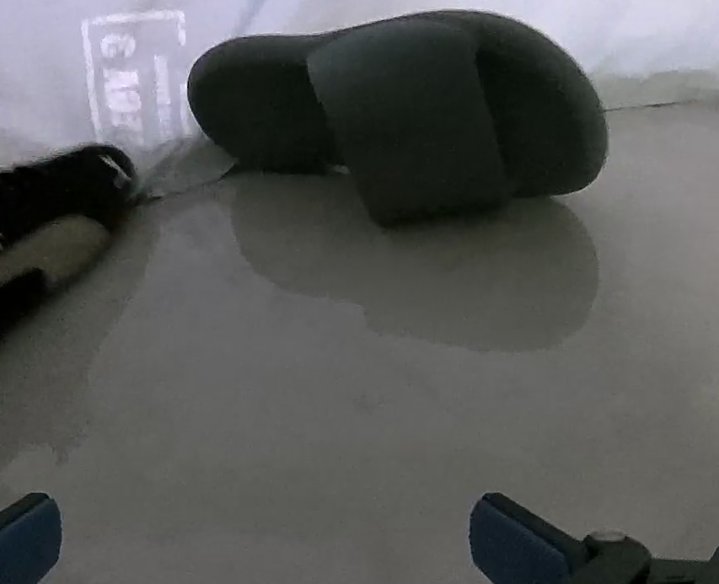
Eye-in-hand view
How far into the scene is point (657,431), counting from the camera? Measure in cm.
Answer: 22.2
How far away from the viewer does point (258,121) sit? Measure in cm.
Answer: 38.4
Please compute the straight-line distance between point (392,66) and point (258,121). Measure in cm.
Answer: 11.8
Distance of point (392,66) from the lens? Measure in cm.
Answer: 29.7
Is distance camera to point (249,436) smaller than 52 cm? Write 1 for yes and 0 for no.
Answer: 1
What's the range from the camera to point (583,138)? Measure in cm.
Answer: 29.8
